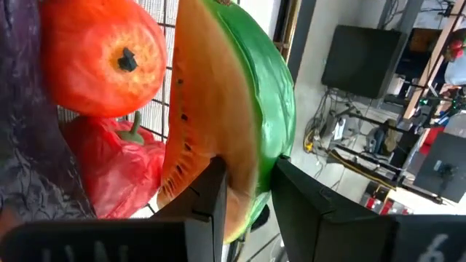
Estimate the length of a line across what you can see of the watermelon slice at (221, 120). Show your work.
Actual size ≈ 5.8 cm
Endpoints: (169, 115), (294, 128)
Size in the image = √((294 − 169)² + (128 − 115)²) = 126 px
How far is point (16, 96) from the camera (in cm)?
9.8
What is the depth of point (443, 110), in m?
2.05
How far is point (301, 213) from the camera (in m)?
0.07
